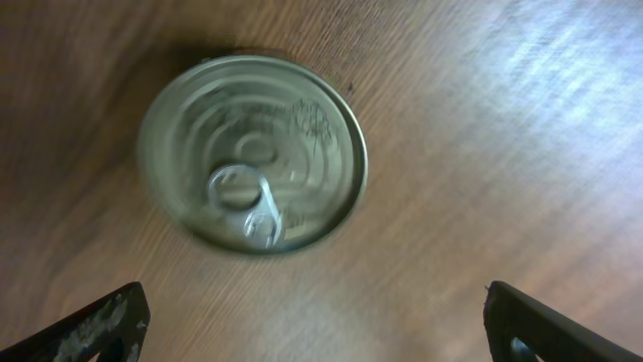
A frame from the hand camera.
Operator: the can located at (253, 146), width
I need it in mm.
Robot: 74 mm
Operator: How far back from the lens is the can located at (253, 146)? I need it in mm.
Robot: 112 mm
